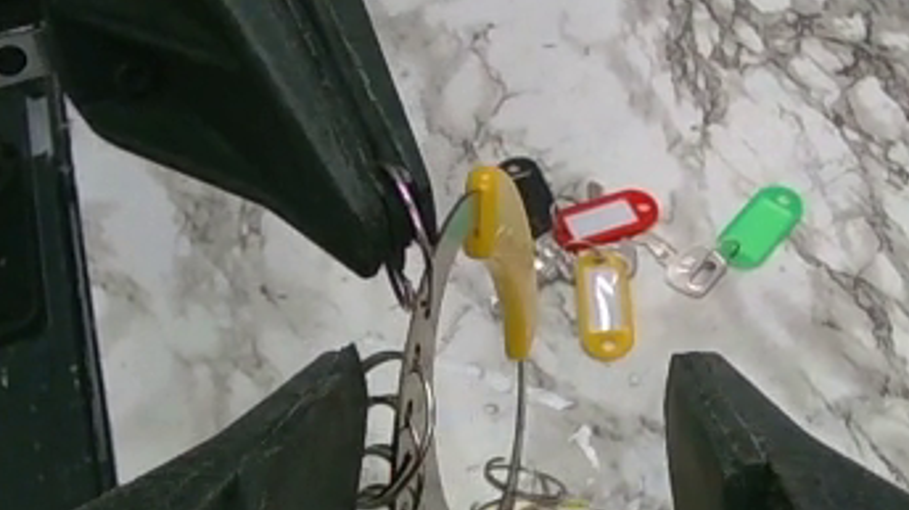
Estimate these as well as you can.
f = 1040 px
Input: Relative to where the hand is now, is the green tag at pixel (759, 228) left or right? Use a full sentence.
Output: The green tag at pixel (759, 228) lies to the gripper's right.
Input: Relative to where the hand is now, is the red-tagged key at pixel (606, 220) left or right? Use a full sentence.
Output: The red-tagged key at pixel (606, 220) lies to the gripper's right.
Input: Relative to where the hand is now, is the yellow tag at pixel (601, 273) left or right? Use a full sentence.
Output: The yellow tag at pixel (601, 273) lies to the gripper's right.
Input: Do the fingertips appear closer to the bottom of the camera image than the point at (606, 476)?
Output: No.
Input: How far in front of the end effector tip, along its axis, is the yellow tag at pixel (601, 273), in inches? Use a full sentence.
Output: In the gripper's forward direction, the gap from the tips to the yellow tag at pixel (601, 273) measures 7 inches.
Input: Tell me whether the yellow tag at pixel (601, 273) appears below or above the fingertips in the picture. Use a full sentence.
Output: In the picture, the yellow tag at pixel (601, 273) is above the fingertips.
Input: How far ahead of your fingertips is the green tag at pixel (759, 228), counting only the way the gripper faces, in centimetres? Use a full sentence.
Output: The axial distance from the jaws to the green tag at pixel (759, 228) is 21 centimetres.
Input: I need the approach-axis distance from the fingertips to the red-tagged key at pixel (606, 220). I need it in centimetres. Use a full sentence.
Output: Along the gripper's pointing direction, the red-tagged key at pixel (606, 220) lies ahead of the fingertips by 22 centimetres.
